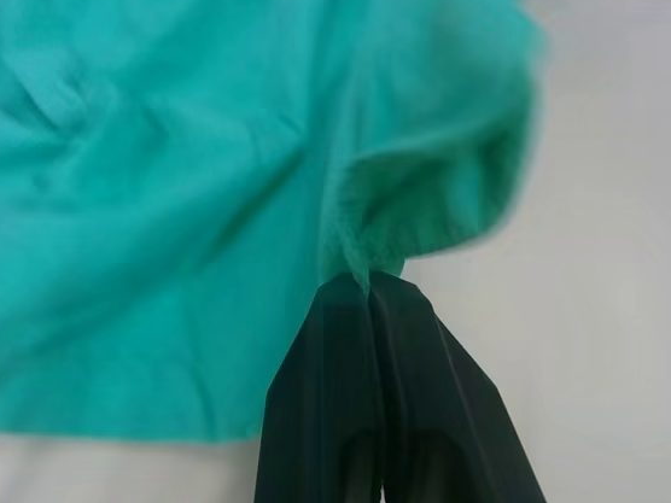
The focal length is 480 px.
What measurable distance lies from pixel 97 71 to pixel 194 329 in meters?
0.12

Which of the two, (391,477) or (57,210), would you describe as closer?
(391,477)

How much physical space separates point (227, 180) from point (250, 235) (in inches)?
0.84

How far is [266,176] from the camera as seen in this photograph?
17.0 cm

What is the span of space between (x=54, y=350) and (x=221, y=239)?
68 millimetres

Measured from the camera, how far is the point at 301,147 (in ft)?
0.56

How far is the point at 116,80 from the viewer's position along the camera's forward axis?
19.0 centimetres

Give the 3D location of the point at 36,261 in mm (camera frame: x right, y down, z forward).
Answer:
(-103, 3, 159)

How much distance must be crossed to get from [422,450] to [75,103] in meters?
0.19

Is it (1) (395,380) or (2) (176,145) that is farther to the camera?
(2) (176,145)

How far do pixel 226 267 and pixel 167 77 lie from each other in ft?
0.28

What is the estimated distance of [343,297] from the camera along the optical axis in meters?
0.08

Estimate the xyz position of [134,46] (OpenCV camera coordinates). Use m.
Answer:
(-0.085, -0.087, 0.197)

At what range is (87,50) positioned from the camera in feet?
0.65

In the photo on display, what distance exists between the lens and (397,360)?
0.214ft

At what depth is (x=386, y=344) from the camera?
6.9cm

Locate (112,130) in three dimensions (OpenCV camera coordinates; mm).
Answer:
(-86, -47, 181)

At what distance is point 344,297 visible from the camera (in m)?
0.08

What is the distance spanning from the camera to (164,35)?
0.20 meters

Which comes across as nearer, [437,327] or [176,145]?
[437,327]

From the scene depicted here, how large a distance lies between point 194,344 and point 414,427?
0.12 m
